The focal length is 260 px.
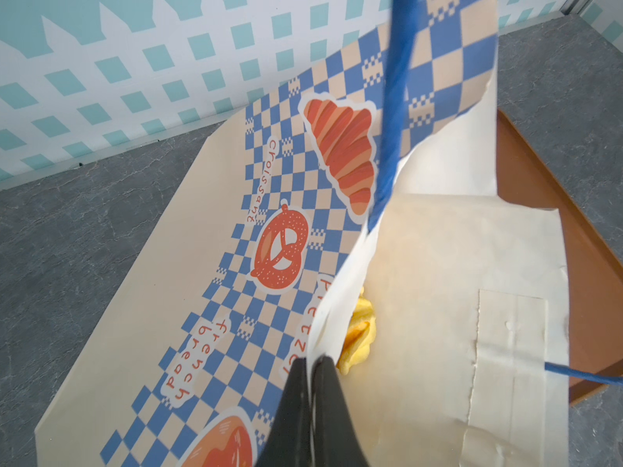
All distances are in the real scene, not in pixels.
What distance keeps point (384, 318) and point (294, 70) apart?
0.405 m

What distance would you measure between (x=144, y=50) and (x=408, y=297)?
43.1 cm

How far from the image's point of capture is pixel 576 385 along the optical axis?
0.303m

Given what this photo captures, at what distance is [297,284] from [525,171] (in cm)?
44.6

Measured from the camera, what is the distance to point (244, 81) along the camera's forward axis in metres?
0.428

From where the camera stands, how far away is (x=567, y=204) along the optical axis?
0.376 metres

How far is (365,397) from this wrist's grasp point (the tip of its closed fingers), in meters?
0.164

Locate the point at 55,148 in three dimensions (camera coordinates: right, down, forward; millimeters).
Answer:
(-399, -123, 401)

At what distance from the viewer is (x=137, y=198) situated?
0.379 metres

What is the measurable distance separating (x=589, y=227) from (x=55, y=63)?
2.383 ft

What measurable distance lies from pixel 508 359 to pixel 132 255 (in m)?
0.418

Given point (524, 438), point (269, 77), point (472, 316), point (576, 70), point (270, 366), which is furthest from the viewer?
point (576, 70)

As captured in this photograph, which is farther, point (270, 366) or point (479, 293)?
point (479, 293)

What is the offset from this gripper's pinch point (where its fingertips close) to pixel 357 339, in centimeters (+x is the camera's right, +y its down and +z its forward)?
(4.1, 3.8, 13.6)

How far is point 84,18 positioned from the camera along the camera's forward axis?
0.289 meters

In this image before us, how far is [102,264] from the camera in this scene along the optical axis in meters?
0.346

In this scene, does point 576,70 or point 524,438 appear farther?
point 576,70

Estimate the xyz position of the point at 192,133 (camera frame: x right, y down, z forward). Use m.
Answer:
(-0.192, -0.153, 0.419)

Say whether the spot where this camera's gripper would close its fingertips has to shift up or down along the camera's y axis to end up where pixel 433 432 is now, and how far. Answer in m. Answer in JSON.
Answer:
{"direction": "down", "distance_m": 0.088}

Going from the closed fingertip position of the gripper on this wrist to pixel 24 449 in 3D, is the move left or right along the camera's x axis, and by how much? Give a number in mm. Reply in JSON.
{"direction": "left", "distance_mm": 301}

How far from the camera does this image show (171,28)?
1.078 feet

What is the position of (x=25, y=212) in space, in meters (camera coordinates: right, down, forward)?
(-0.407, -0.028, 0.369)

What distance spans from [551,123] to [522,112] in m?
0.049

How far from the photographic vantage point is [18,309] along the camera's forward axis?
32.6cm

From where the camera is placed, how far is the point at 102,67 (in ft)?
1.102

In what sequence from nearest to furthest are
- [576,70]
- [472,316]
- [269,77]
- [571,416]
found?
[472,316] < [571,416] < [269,77] < [576,70]

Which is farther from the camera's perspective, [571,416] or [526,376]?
[571,416]
